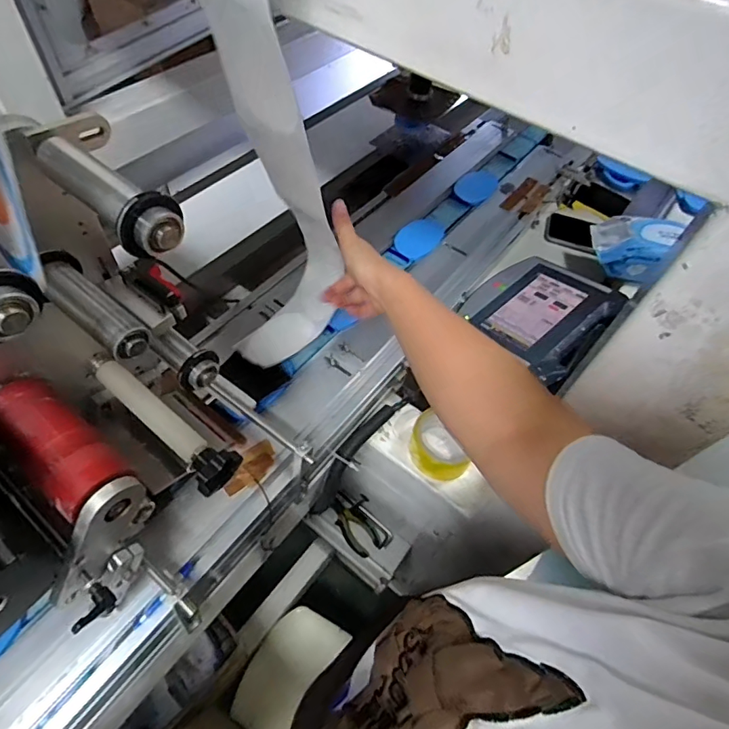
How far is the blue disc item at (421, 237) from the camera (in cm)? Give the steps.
Edges: (400, 256), (435, 221)
Physical size ≈ 8.8 cm
Apparent size = √((435 - 400)² + (256 - 221)²) = 49 px
Focal length ≈ 480 px
Distance = focal length × physical size / apparent size = 480 × 8.8 / 49 = 86.2 cm
